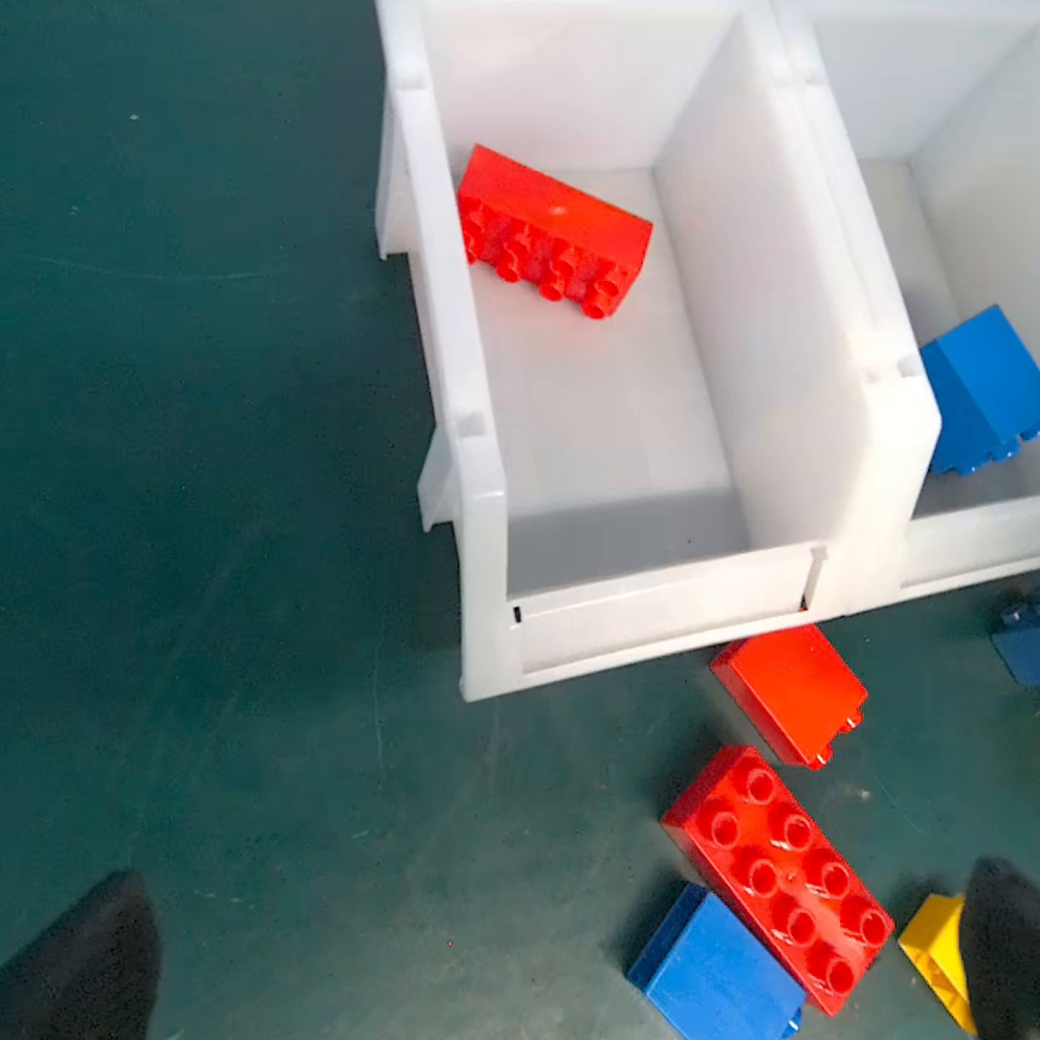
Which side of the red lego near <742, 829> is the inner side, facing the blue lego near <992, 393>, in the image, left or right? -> right
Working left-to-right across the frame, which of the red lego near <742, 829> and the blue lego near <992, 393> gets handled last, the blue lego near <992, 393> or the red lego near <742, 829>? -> the blue lego
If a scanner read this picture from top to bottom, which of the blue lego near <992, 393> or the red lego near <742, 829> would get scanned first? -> the blue lego
